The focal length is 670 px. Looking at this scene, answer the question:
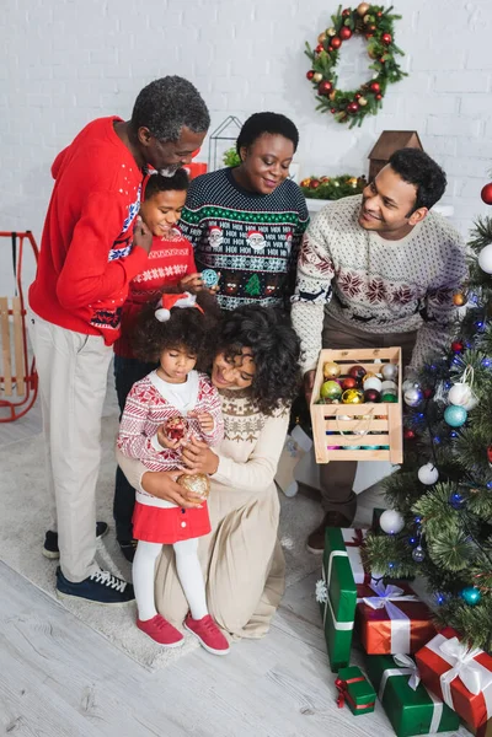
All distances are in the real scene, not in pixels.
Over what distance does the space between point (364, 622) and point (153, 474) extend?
0.65m

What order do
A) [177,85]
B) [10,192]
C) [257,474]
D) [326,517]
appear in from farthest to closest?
[10,192] > [326,517] > [257,474] > [177,85]

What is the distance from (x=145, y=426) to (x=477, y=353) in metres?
0.82

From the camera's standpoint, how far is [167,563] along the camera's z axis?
1815 millimetres

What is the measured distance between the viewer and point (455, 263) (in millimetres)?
1851

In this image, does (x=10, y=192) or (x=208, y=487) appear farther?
(x=10, y=192)

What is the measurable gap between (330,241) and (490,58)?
1492mm

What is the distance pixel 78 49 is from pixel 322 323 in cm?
294

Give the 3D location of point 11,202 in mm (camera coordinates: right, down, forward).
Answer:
(-1637, -1164, 4660)

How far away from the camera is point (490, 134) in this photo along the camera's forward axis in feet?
9.25

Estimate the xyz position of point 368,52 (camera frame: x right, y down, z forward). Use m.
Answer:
(0.55, -1.42, 3.00)

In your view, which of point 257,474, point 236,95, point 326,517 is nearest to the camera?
point 257,474

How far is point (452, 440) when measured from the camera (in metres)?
1.59

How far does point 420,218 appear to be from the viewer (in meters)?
1.76

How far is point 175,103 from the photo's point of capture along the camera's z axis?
4.67ft

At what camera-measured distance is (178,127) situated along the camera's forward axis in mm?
1436

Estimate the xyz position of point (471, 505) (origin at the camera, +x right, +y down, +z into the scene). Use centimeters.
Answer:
(52, 32, 154)

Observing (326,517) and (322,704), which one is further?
(326,517)

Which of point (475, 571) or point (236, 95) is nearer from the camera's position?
point (475, 571)

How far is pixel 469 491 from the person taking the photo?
5.19ft

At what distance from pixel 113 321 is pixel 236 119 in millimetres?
2243

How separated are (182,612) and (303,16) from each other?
109 inches

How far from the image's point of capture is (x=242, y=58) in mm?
3438
